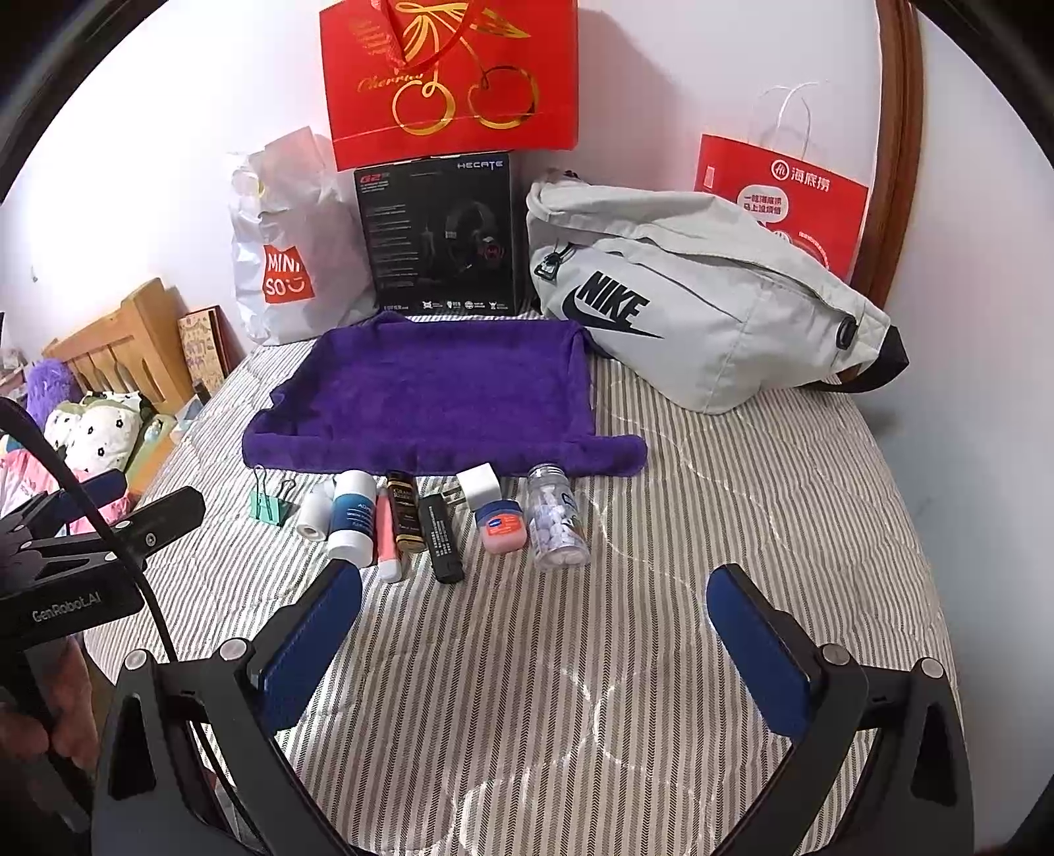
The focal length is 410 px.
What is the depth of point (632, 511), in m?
0.322
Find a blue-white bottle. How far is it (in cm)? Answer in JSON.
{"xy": [350, 517], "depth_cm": 27.9}
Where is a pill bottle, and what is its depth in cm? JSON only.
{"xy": [557, 517], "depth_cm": 28.1}
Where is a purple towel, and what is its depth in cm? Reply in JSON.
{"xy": [434, 401], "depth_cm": 41.5}
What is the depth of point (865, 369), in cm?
37.4
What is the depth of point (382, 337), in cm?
47.5
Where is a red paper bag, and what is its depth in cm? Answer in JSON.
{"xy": [783, 197], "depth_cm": 35.6}
